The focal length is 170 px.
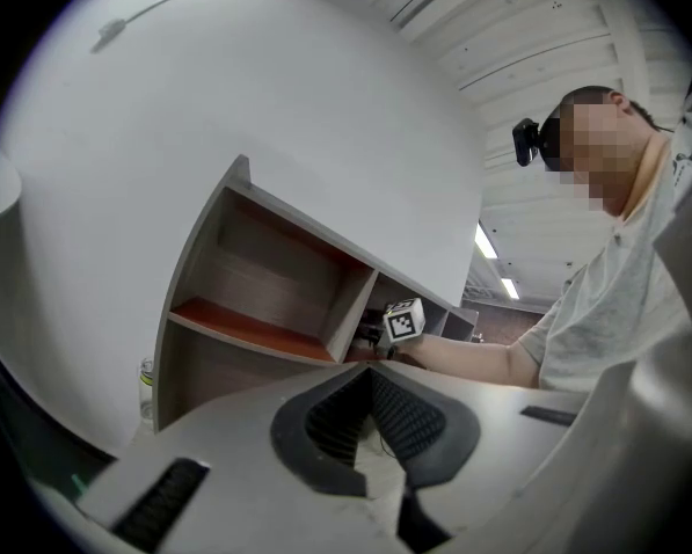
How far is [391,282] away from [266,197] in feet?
1.132

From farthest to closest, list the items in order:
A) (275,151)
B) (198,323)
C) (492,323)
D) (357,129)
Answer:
(492,323), (357,129), (275,151), (198,323)

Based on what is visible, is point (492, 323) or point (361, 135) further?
point (492, 323)

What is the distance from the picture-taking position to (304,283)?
414mm

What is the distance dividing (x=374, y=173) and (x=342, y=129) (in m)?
0.165

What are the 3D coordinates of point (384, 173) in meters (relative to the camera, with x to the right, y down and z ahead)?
(0.119, -0.331, 0.501)

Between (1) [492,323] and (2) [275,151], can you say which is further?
(1) [492,323]

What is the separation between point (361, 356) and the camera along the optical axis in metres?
0.437

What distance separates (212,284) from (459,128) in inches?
53.58

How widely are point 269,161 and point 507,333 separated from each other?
6.841 metres

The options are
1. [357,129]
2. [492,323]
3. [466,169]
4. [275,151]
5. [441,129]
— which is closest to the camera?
[275,151]

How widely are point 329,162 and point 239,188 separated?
0.933ft

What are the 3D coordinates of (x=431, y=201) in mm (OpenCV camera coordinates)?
(338, -304, 618)

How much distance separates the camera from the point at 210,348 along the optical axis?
0.324 m

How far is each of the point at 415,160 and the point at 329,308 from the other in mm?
616

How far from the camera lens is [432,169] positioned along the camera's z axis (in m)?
0.613

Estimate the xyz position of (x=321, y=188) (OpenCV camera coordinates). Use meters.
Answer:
(-0.064, -0.227, 0.418)

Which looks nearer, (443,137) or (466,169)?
(443,137)

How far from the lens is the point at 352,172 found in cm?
45.3

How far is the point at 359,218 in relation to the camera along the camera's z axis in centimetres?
47.6

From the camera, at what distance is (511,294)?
327.3cm

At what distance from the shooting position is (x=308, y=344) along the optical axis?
362 millimetres

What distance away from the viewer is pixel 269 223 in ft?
1.088
